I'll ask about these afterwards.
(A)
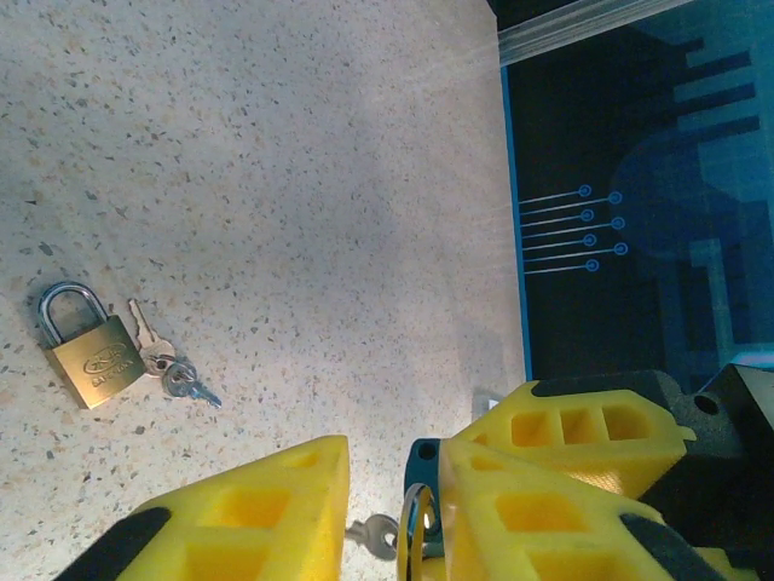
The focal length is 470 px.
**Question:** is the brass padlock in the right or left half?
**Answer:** left

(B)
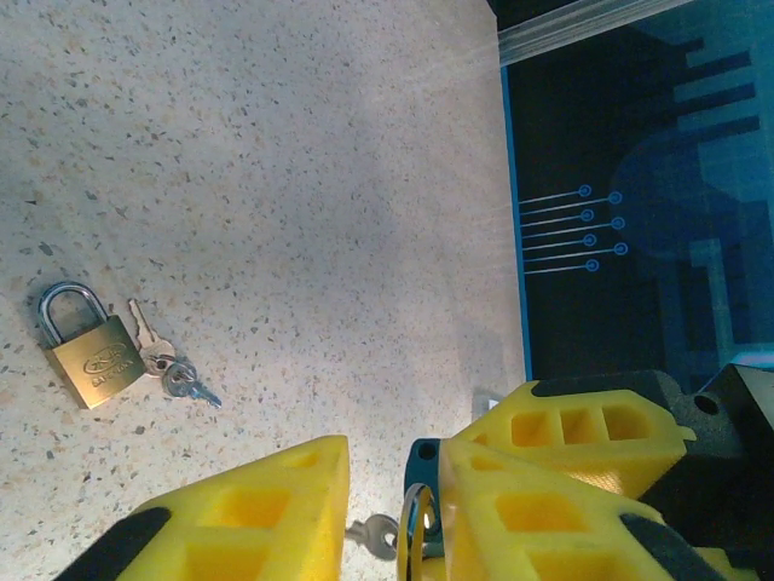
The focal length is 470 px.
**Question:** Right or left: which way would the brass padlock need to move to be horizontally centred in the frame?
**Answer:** right

